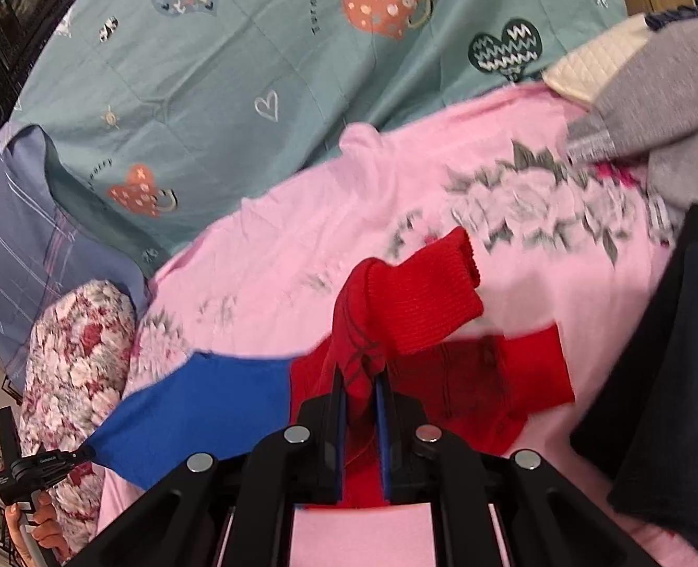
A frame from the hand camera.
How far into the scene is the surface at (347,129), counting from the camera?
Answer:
~44.3 centimeters
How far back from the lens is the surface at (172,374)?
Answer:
~41.8 centimeters
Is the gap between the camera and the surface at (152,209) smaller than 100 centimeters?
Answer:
yes
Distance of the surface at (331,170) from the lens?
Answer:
~50.4 centimeters
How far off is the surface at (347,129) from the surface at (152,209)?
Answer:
~45.7 centimeters
